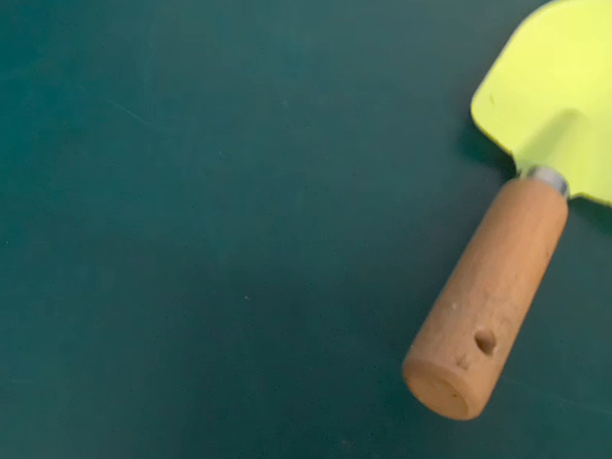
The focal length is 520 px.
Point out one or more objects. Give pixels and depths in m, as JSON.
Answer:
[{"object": "shovel", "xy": [592, 99], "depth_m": 0.217}, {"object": "trowel", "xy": [559, 146], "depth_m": 0.207}, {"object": "mat", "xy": [76, 178], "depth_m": 0.207}]

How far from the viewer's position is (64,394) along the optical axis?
0.17m

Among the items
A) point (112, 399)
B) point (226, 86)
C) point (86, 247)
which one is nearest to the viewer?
point (112, 399)

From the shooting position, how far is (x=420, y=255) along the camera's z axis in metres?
0.20

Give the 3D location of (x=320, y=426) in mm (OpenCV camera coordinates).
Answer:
(4, 60, 173)

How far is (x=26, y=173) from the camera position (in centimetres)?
20.8

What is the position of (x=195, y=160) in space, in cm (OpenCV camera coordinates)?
(-4.7, -2.6, 21.1)

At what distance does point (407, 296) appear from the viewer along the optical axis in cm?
19.0

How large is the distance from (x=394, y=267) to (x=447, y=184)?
0.125ft

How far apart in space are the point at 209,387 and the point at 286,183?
77 millimetres

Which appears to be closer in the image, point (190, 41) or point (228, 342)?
point (228, 342)

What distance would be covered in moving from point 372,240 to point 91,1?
0.584 feet

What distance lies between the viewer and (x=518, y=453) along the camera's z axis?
0.568ft

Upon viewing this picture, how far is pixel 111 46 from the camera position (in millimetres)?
235

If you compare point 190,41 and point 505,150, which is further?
point 190,41

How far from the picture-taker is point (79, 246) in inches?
7.72

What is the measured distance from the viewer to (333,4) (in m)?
0.24

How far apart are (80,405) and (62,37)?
161mm
